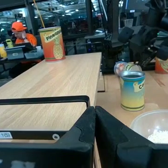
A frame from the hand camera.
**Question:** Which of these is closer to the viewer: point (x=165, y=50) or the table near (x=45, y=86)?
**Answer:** The table near (x=45, y=86).

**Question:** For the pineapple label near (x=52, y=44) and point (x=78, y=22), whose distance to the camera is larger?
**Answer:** Point (x=78, y=22).

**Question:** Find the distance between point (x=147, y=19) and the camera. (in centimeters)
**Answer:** 48.1 centimeters.

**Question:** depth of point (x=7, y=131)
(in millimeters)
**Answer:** 155 millimeters.

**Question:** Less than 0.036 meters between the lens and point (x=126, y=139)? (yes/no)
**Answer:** No.

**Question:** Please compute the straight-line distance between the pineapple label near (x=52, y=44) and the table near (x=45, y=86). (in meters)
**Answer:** 0.216 meters.

